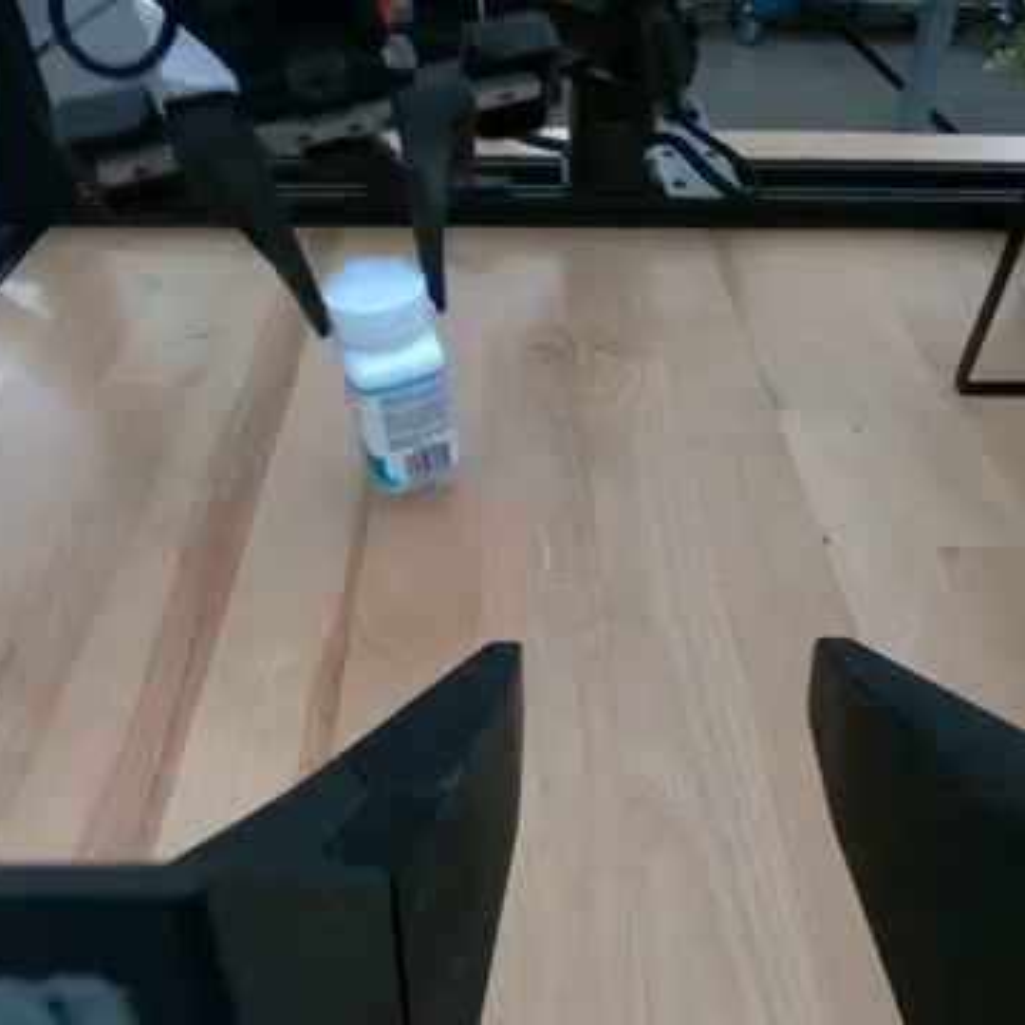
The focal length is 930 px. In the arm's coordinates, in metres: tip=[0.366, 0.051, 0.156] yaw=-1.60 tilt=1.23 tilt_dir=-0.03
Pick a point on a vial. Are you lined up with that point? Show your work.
Vial: at (385, 343)
Spot straight below the gripper: below the picture
Error right in the picture ≈ -0.083 m
Error up in the picture ≈ 0.233 m
Picture right, in the arm's axes = (cos(yaw), sin(yaw)) = (cos(-1.60), sin(-1.60)) = (-0.029, -1.000)
Picture up, in the arm's axes = (-sin(yaw), cos(yaw)) = (1.000, -0.029)
Move = error right × picture right + error up × picture up = -0.083 × (-0.029, -1.000) + 0.233 × (1.000, -0.029) = (0.235, 0.076) m
Goal = tip + move = (0.366, 0.051) + (0.235, 0.076) = (0.601, 0.127) m
Distance to move = √(0.235² + 0.076²) = 0.247 m
Lined up (within 0.02 m)? 0.247 ≥ 0.02, so no
